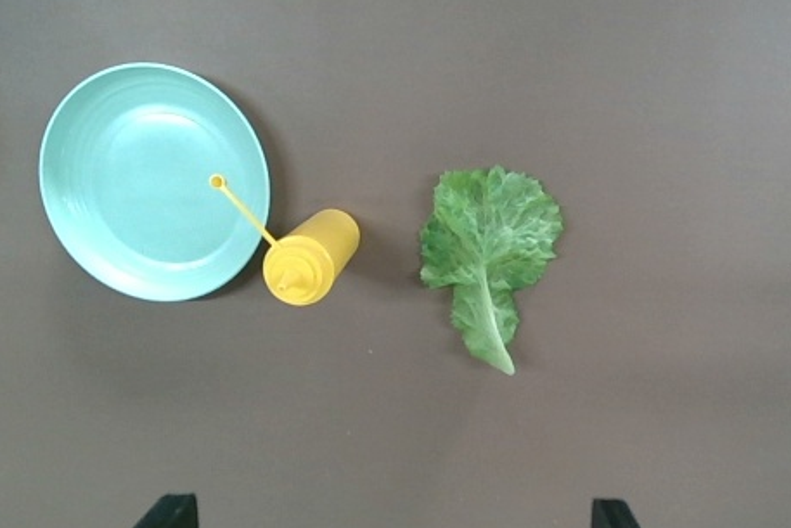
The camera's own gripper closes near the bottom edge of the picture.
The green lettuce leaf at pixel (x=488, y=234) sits 15.9 inches from the gripper's fingertips.
